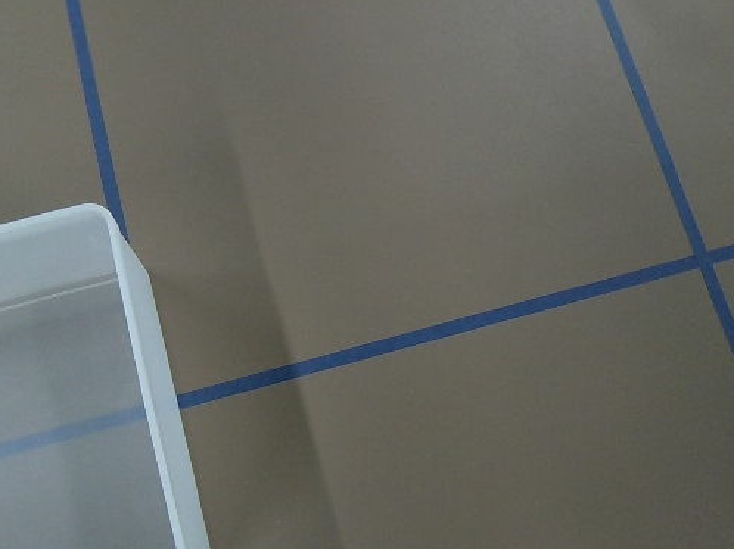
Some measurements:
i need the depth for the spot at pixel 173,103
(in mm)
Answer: approx. 511 mm
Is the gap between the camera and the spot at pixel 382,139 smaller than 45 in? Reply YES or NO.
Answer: YES
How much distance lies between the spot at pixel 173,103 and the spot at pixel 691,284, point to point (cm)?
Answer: approx. 40 cm
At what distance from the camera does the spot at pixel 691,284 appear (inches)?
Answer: approx. 20 in
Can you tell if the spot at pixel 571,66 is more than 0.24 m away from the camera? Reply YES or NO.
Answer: YES
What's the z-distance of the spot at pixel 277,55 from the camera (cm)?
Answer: approx. 52 cm
